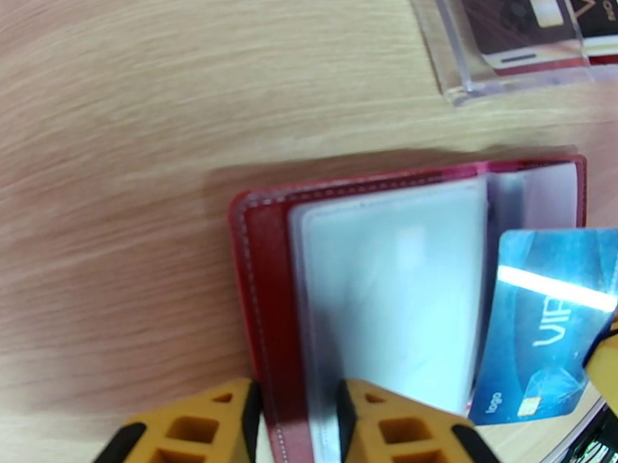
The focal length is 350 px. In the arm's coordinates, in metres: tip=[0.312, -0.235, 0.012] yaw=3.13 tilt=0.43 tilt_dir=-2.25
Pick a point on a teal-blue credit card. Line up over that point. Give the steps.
Teal-blue credit card: at (540, 327)
Where the gripper would land: (301, 390)
Gap right in the picture ≈ 0.078 m
Gap up in the picture ≈ 0.013 m
Picture right, in the arm's axes = (cos(yaw), sin(yaw)) = (cos(3.13), sin(3.13)) = (-1.000, 0.012)
Picture up, in the arm's axes = (-sin(yaw), cos(yaw)) = (-0.012, -1.000)
Move = gap right × picture right + gap up × picture up = 0.078 × (-1.000, 0.012) + 0.013 × (-0.012, -1.000) = (-0.078, -0.012) m
Target = tip + move = (0.312, -0.235) + (-0.078, -0.012) = (0.234, -0.247) m
Distance to move = √((-0.078)² + (-0.012)²) = 0.079 m
Lined up to begin with (within 0.02 m)? 0.079 ≥ 0.02, so no
